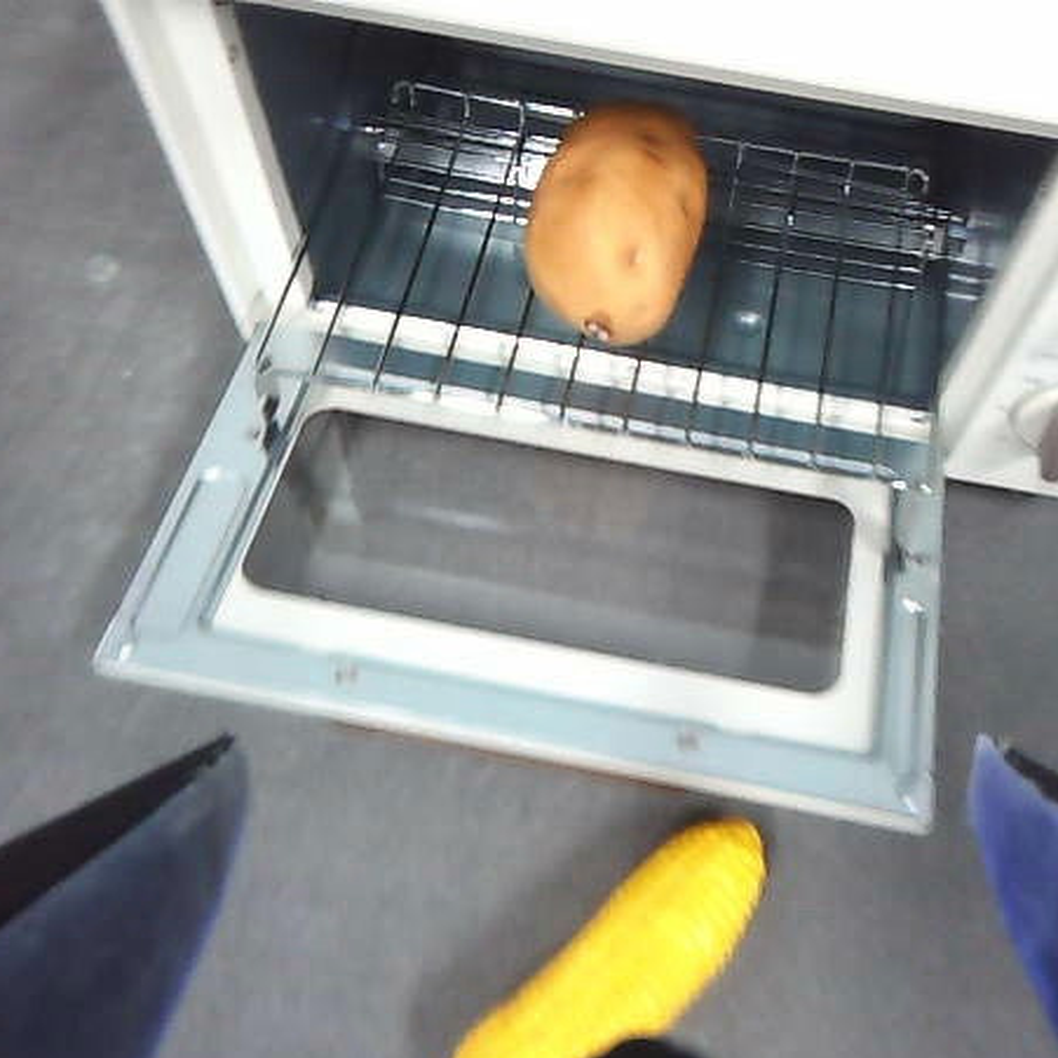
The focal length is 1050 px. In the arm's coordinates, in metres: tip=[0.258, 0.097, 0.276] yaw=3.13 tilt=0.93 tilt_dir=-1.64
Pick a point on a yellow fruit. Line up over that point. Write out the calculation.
Yellow fruit: pixel (622, 972)
Where the gripper would land: (565, 1025)
Error right in the image: about 0.017 m
Error up in the image: about 0.015 m
Image right, in the arm's axes = (cos(yaw), sin(yaw)) = (cos(3.13), sin(3.13)) = (-1.000, 0.012)
Image up, in the arm's axes = (-sin(yaw), cos(yaw)) = (-0.012, -1.000)
Move = error right * image right + error up * image up = 0.017 * (-1.000, 0.012) + 0.015 * (-0.012, -1.000) = (-0.017, -0.015) m
Target = tip + move = (0.258, 0.097) + (-0.017, -0.015) = (0.241, 0.082) m
Distance to move = sqrt((-0.017)^2 + (-0.015)^2) = 0.023 m
Already lined up (within 0.02 m)? 0.023 >= 0.02, so no
